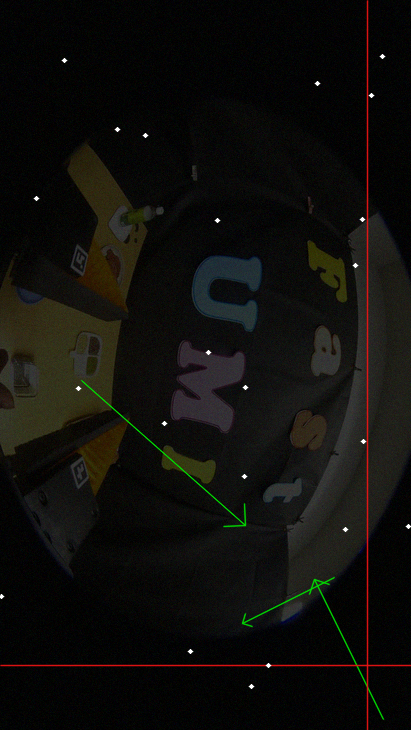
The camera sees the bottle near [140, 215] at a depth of 48 cm.
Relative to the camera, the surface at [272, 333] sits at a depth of 72 cm.
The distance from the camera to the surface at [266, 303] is 71 cm.
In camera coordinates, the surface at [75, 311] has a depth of 47 cm.
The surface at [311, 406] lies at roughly 71 cm from the camera.
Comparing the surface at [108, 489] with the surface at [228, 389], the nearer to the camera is the surface at [228, 389].
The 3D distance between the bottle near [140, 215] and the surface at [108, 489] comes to 147 cm.
